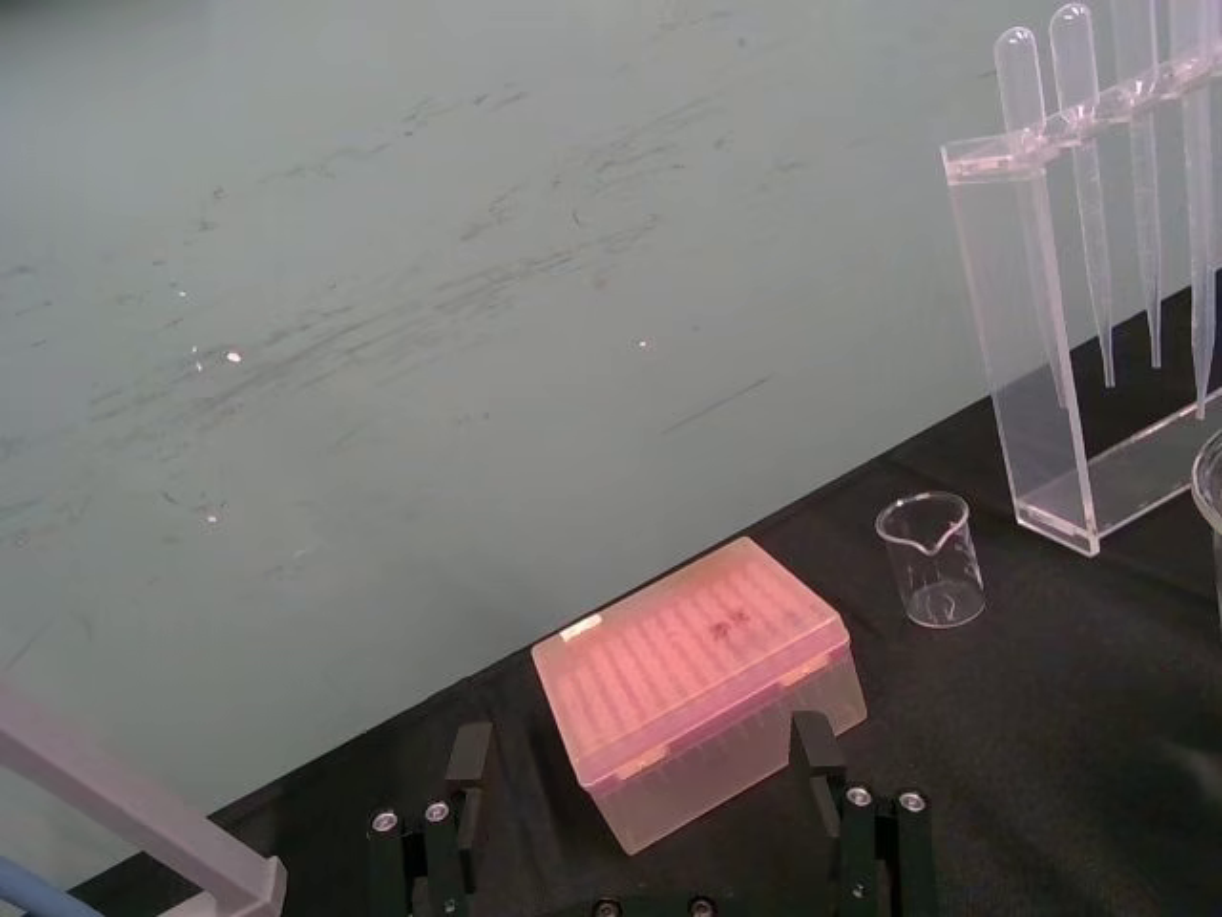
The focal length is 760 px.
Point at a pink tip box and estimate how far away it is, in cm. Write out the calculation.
Pixel: (697, 677)
Edges: (569, 757), (838, 615)
Size in the image = √((838 - 569)² + (757 - 615)²) = 304 px
Real size ≈ 11.4 cm
Depth = focal length · real size / size in the image = 760 · 11.4 / 304 = 28.5 cm
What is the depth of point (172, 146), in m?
0.525
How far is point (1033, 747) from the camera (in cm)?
25.9
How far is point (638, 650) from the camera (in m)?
0.327
